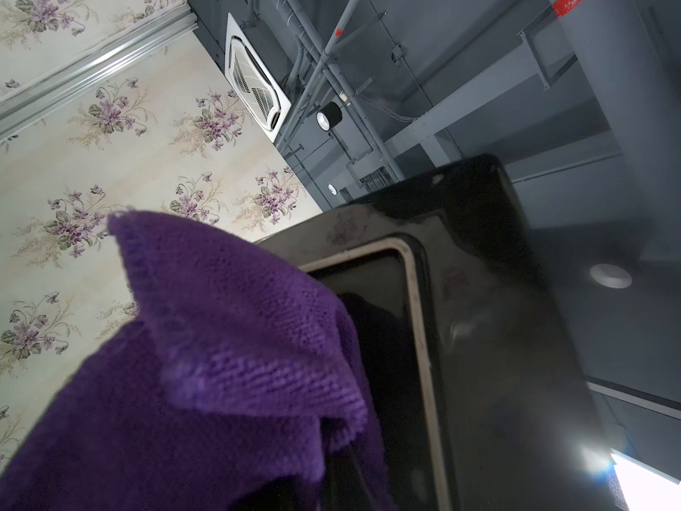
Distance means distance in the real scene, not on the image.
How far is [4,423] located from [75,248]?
33.4 cm

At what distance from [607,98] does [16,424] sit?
2.006 metres

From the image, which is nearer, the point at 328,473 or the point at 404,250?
the point at 328,473

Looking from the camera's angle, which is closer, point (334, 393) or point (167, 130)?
point (334, 393)

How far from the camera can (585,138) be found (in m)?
1.884

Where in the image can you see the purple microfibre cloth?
(216, 376)

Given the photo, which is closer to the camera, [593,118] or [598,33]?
[598,33]

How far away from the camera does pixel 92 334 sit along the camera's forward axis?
0.547 meters

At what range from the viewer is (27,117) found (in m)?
0.494

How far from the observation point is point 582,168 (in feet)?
5.577

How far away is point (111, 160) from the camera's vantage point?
1.850 feet

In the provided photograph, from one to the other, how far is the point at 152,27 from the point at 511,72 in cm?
170.6

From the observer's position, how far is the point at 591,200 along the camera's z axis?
1758 millimetres

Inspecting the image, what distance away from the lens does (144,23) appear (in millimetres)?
558

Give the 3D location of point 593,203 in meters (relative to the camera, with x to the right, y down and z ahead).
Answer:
(1.399, -0.272, 1.763)

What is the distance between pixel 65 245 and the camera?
52.9cm

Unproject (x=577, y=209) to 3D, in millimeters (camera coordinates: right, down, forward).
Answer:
(1383, -256, 1850)

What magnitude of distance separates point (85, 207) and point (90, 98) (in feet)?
0.714
